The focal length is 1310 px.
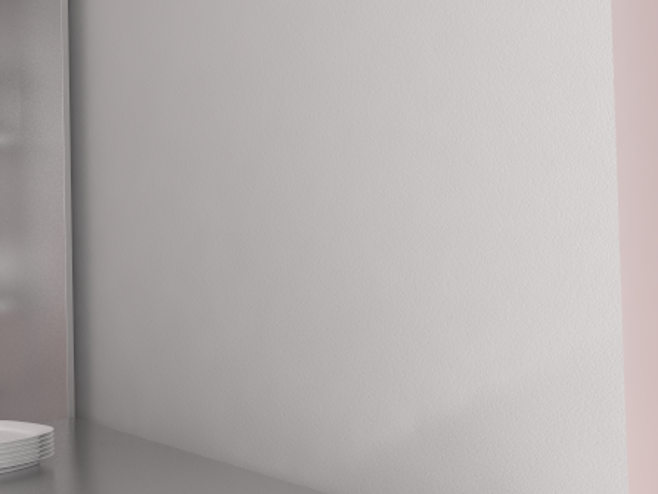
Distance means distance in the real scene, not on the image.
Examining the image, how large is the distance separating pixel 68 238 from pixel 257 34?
89cm

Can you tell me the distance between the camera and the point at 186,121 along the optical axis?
2.98 meters

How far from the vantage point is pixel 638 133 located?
206cm

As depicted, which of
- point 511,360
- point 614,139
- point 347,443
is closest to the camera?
point 614,139

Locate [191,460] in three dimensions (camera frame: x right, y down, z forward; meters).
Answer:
(-0.30, 0.46, 2.85)

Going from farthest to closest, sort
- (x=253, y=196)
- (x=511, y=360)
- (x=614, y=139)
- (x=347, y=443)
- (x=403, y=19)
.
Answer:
1. (x=253, y=196)
2. (x=347, y=443)
3. (x=403, y=19)
4. (x=511, y=360)
5. (x=614, y=139)

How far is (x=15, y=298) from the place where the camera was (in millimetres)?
3573

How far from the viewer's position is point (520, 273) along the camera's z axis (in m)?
2.20

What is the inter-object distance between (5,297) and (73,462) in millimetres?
923

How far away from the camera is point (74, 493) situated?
2559 mm

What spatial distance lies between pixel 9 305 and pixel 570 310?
1.95m

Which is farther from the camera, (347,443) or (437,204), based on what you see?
(347,443)

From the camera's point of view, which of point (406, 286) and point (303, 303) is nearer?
point (406, 286)

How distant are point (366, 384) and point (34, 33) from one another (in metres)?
1.49

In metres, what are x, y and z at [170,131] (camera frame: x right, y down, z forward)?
(-0.37, -0.27, 3.03)

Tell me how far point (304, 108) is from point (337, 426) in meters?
0.63

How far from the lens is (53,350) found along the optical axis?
3399 millimetres

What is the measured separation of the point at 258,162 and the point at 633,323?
0.97 meters

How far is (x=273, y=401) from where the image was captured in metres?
2.76

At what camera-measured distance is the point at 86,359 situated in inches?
134

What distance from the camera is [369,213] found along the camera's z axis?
8.17ft

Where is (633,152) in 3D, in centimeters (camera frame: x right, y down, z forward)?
(47, -15, 206)

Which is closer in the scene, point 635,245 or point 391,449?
point 635,245
